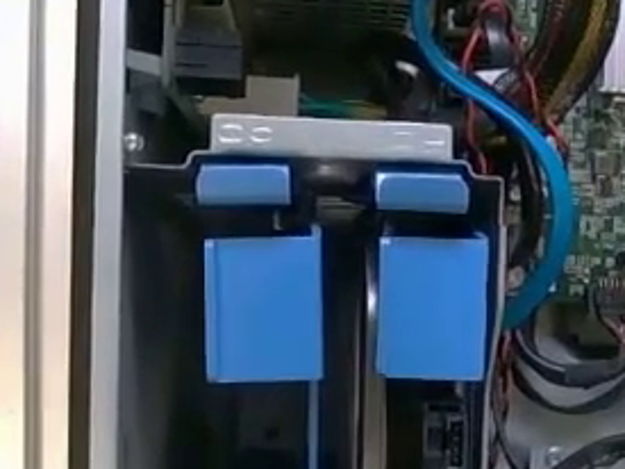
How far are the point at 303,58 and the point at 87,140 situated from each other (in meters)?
0.15

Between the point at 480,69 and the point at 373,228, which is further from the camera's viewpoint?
the point at 480,69

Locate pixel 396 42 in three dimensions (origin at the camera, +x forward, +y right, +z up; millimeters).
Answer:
(281, 26, 59)

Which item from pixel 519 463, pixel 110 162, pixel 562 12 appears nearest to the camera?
pixel 110 162

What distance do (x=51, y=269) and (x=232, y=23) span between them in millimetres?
143

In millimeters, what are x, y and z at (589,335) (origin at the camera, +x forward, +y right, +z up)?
(305, 96, -35)

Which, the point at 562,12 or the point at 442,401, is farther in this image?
the point at 562,12

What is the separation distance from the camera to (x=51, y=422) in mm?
310

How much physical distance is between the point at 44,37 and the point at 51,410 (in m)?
0.13

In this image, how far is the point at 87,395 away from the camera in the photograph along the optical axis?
151 mm

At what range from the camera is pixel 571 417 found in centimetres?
30.9

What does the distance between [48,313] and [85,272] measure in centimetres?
16.8

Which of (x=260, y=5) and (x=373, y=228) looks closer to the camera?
(x=373, y=228)

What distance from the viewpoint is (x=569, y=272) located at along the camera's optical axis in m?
0.30

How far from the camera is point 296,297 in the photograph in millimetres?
164

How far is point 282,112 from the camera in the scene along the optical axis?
214mm

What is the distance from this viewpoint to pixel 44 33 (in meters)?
0.32

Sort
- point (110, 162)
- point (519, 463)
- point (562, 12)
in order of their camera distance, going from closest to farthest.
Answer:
point (110, 162), point (562, 12), point (519, 463)

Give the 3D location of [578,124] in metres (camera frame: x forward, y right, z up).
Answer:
(0.305, 0.091, 0.037)

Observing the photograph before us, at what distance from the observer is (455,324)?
163mm

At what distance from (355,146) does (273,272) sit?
2.7cm

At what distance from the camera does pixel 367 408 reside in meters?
0.17

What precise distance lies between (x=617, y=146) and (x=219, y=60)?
0.565 feet
